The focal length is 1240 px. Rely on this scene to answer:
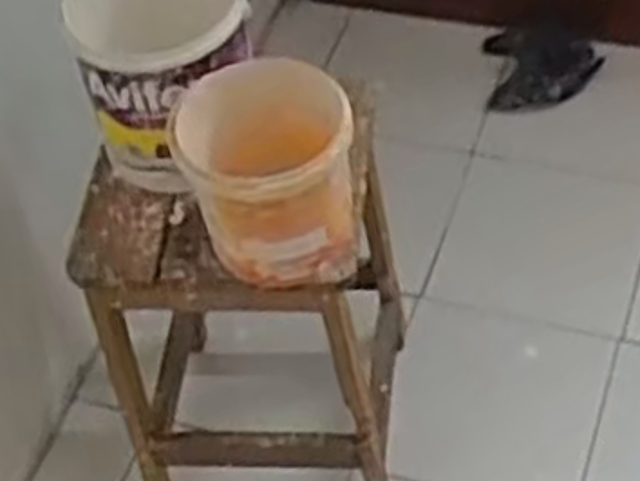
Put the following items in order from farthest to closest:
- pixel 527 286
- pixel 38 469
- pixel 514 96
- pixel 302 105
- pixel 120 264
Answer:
pixel 514 96
pixel 527 286
pixel 38 469
pixel 120 264
pixel 302 105

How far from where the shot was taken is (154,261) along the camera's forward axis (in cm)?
129.0

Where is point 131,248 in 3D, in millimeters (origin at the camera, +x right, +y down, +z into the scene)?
(-196, 9, 1298)

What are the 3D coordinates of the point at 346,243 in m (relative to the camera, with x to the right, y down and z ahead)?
(0.026, 0.003, 1.208)

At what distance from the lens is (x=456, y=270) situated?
1.86 m

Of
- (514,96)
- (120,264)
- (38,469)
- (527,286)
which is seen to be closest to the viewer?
(120,264)

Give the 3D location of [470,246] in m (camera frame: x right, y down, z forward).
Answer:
(0.231, 0.010, 1.902)

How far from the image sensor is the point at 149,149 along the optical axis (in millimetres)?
1263

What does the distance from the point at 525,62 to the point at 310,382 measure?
0.73 meters

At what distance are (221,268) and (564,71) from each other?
107.9 cm

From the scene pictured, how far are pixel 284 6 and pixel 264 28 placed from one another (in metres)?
0.10

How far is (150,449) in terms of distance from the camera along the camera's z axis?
4.925 ft

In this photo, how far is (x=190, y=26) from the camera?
139.2 cm

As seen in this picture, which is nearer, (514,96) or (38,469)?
(38,469)

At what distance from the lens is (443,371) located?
5.707 feet

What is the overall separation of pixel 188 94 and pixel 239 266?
169 millimetres

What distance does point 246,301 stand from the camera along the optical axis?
4.193 ft

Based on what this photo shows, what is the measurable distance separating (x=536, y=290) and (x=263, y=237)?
76.5cm

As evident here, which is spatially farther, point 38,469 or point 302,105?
point 38,469

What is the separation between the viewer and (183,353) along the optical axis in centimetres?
186.6

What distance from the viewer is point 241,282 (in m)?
1.24

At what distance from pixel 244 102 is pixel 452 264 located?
792 millimetres

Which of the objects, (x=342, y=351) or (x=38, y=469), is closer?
(x=342, y=351)
